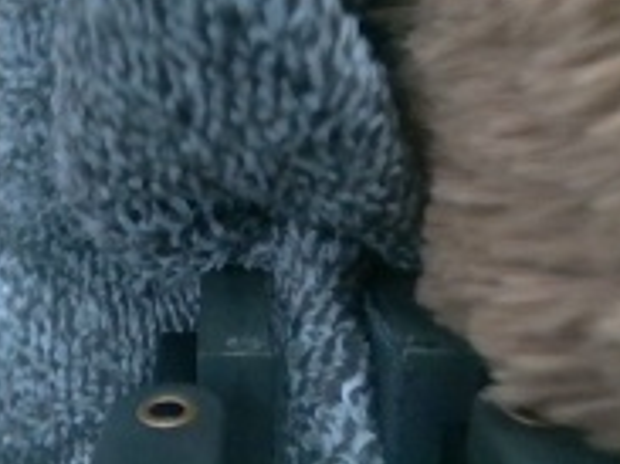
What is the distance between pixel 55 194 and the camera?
0.09 m

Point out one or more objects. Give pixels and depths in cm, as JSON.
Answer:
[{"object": "grey garment", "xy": [272, 265], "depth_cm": 8.5}]

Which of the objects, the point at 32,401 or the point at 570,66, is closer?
the point at 570,66

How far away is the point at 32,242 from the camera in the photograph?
8.6 cm

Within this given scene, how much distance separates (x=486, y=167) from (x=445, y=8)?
16 millimetres

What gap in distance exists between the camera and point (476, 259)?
7.5cm

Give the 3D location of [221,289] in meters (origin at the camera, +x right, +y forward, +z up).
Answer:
(-0.010, 0.082, -0.006)

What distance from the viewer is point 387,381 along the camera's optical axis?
0.253 ft

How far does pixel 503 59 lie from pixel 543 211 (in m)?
0.01

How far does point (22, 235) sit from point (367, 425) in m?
0.05

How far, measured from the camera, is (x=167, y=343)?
0.279 feet

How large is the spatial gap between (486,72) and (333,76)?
1.4cm

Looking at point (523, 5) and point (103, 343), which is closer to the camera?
point (523, 5)

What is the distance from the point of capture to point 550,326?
0.223 feet

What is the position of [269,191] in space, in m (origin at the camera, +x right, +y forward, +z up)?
(-0.005, 0.080, 0.004)

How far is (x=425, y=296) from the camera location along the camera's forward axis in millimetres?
81

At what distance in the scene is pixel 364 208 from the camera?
8.1cm
